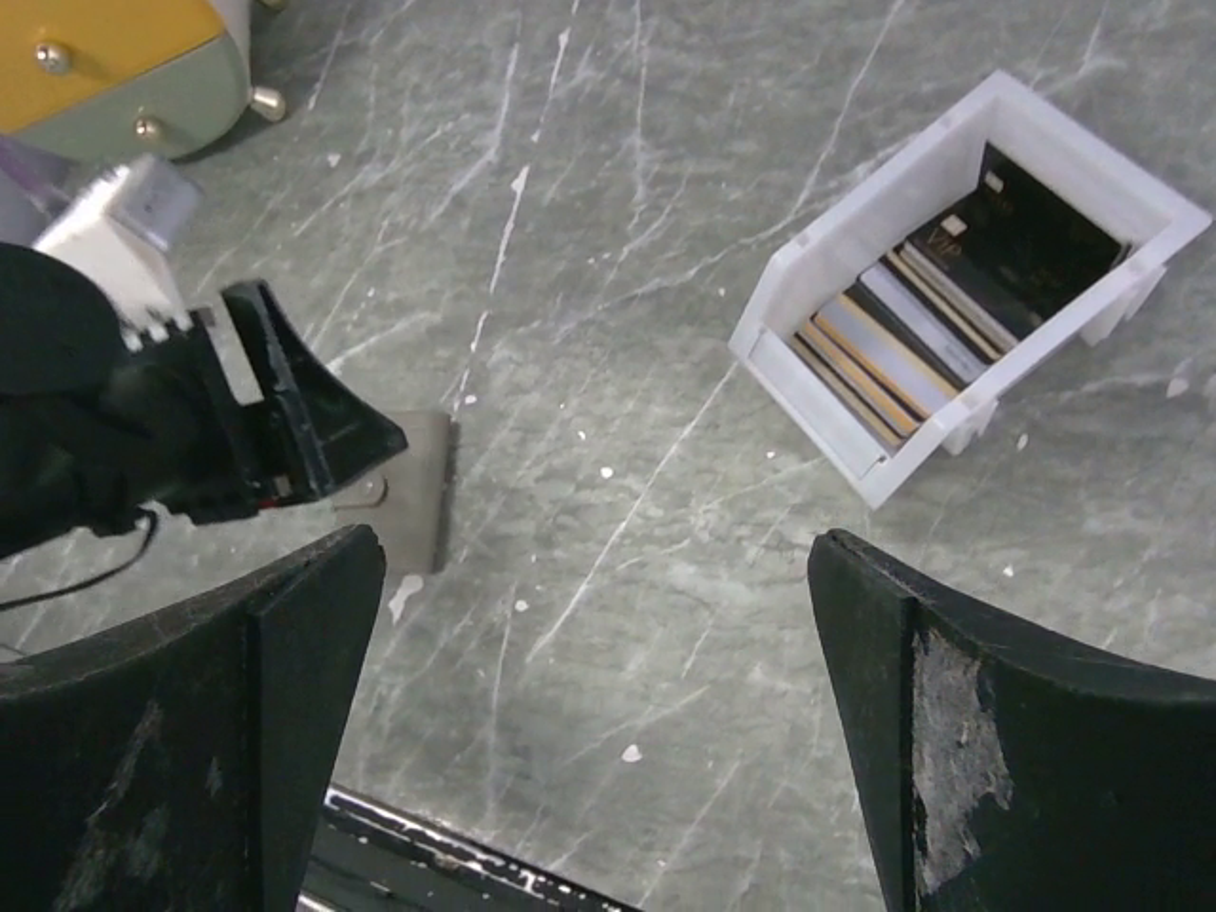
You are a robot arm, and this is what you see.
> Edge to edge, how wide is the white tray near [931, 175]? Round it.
~12 cm
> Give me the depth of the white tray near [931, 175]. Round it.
~38 cm
